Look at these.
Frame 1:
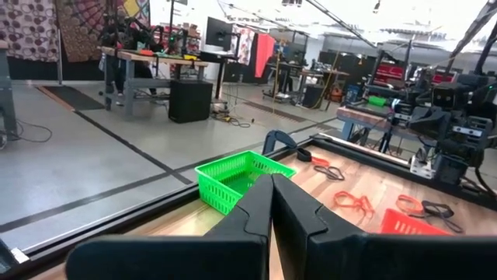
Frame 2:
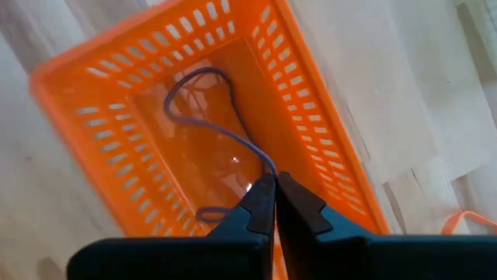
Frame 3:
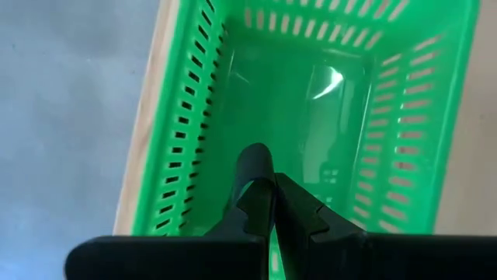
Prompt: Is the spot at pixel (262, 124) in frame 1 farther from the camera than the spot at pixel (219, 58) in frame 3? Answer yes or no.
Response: Yes

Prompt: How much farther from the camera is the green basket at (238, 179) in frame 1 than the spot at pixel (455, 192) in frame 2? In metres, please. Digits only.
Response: 0.31

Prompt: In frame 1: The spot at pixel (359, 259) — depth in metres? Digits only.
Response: 0.04

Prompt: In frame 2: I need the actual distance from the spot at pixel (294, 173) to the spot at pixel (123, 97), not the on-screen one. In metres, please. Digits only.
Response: 0.12

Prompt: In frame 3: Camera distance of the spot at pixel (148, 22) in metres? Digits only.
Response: 0.15

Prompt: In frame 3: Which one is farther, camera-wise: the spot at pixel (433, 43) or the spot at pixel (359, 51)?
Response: spot at pixel (359, 51)

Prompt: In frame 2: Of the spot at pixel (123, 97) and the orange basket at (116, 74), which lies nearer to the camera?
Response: orange basket at (116, 74)

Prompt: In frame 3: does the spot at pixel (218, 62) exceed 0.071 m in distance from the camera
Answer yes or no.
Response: Yes

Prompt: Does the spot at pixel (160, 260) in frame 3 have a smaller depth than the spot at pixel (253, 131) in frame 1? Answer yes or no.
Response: Yes

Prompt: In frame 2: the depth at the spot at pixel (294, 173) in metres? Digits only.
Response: 0.17

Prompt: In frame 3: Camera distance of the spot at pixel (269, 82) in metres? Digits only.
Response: 0.15

